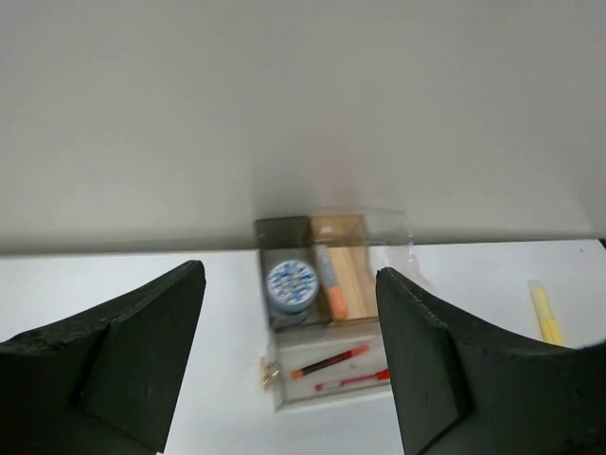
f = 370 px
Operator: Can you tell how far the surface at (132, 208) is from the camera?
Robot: roughly 46.4 centimetres
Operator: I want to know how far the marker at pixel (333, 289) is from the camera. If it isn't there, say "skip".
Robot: roughly 53.7 centimetres
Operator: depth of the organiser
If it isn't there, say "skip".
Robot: roughly 59.7 centimetres
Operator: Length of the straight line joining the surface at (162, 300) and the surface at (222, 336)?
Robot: roughly 39.7 centimetres
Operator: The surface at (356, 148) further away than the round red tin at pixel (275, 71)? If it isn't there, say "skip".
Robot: skip
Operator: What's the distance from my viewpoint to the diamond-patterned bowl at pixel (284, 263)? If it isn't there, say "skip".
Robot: skip
